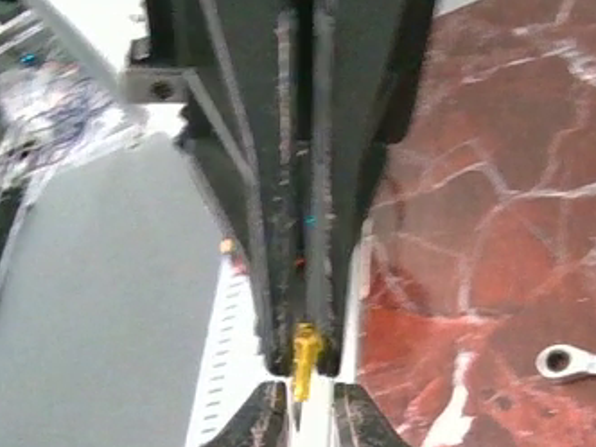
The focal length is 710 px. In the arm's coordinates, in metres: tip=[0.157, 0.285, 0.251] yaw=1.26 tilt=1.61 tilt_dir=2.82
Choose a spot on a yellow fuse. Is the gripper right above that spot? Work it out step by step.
Yellow fuse: pixel (307, 341)
Going straight down, the gripper lands at: (288, 392)
Offset right in the image ≈ 0.010 m
Offset up in the image ≈ 0.000 m
Image right, in the arm's axes = (cos(yaw), sin(yaw)) = (cos(1.26), sin(1.26)) = (0.306, 0.952)
Image up, in the arm's axes = (-sin(yaw), cos(yaw)) = (-0.952, 0.306)
Move = offset right × image right + offset up × image up = 0.010 × (0.306, 0.952) + 0.000 × (-0.952, 0.306) = (0.003, 0.010) m
Target = tip + move = (0.157, 0.285) + (0.003, 0.010) = (0.160, 0.295) m
Distance to move = √(0.003² + 0.010²) = 0.010 m
Lined up (within 0.02 m)? 0.010 < 0.02, so yes
